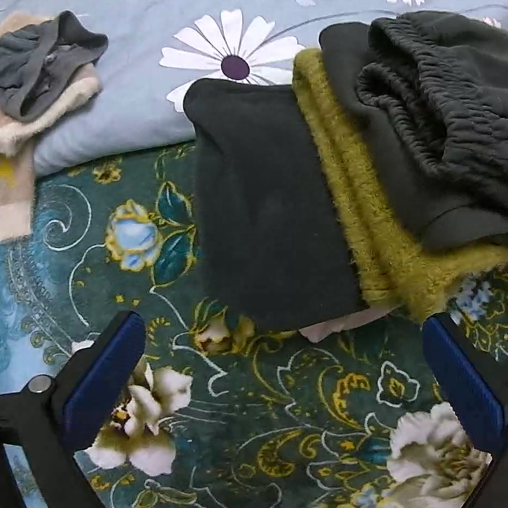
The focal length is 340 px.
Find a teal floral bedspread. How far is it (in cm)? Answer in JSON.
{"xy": [278, 430], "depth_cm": 27.9}
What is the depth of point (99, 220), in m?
0.361
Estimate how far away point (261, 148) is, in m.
0.245
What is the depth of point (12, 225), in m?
0.338
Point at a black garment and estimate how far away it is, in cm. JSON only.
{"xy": [275, 255], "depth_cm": 21.6}
